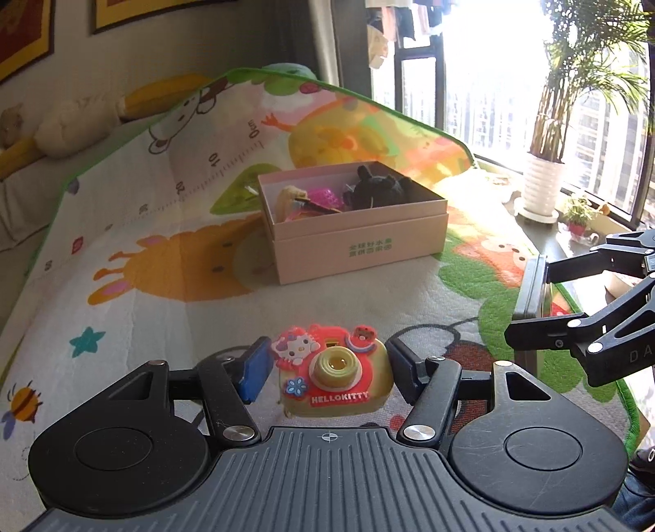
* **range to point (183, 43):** 0.962 meters
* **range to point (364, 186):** 0.370 meters
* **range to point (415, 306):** 0.281 meters
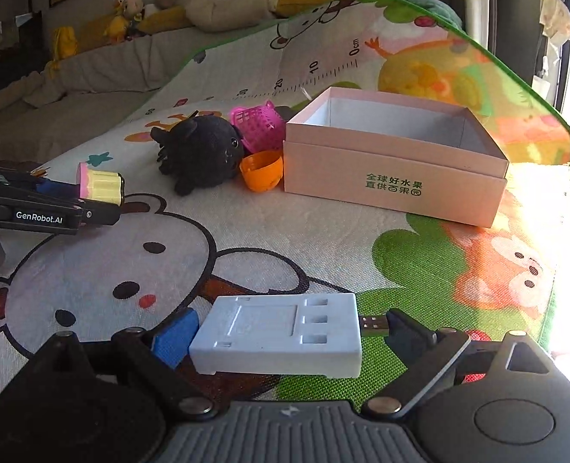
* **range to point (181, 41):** 1.222 meters
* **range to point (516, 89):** 0.378 meters
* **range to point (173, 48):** 1.254 meters
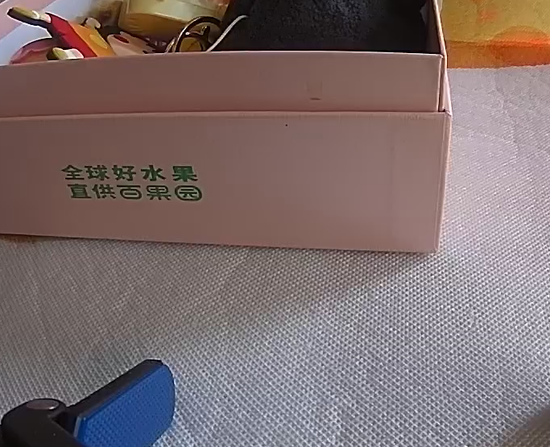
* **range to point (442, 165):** 0.171 meters
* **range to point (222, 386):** 0.157 meters
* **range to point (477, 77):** 0.292 meters
